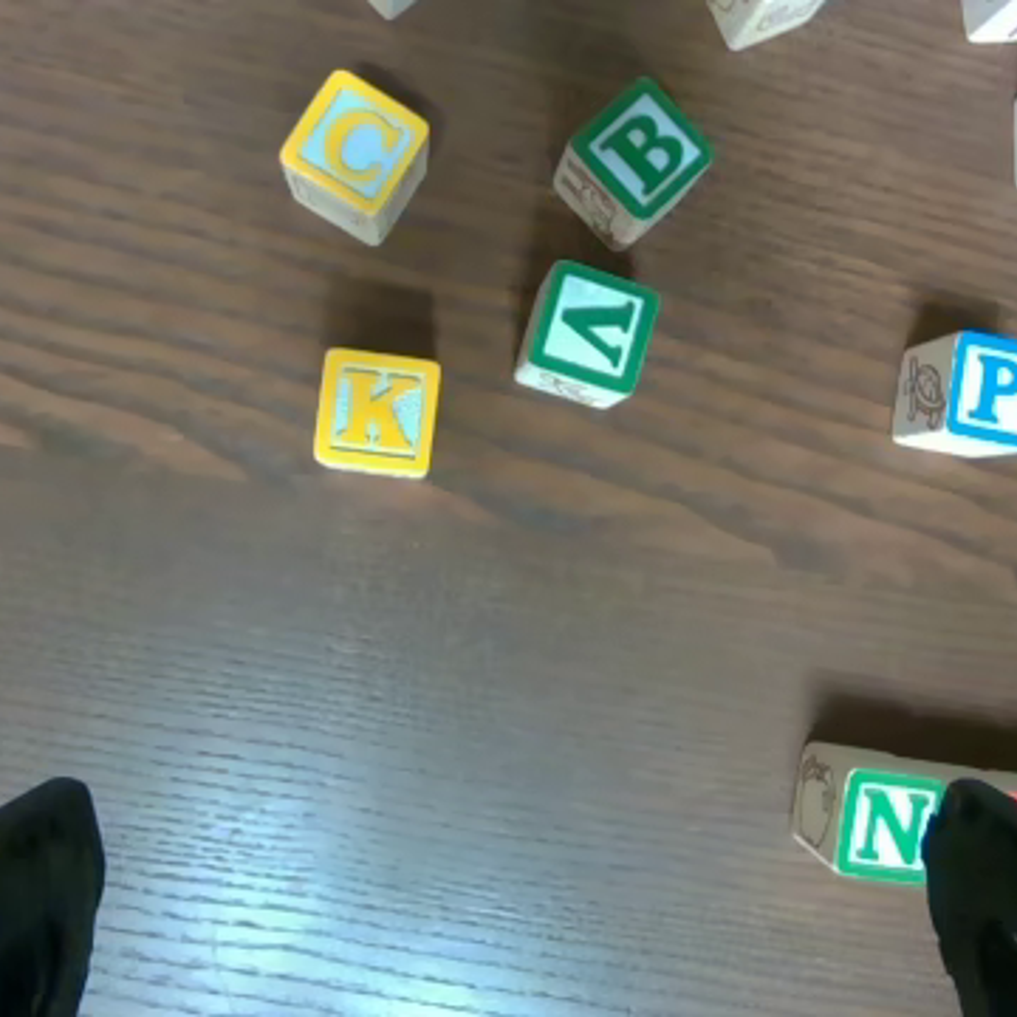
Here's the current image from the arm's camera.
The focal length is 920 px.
**If this photo were turned upside down, which would then appear lower in it: the block at (x=360, y=145) or the yellow-topped cube at (x=377, y=394)?**
the block

**If the robot must leave behind whichever item appears nearer the bottom of the photo, which of the yellow-topped cube at (x=377, y=394) or the block at (x=360, y=145) does it take?**
the block

